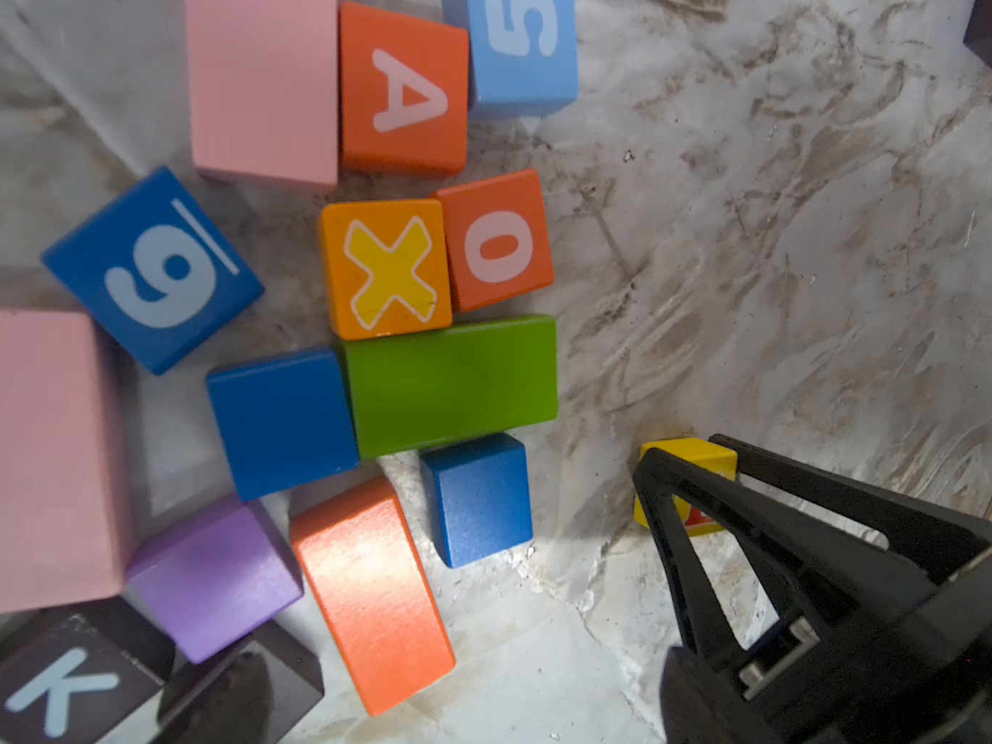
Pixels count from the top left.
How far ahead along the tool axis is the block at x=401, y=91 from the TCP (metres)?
0.066 m
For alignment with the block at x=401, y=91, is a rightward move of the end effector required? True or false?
false
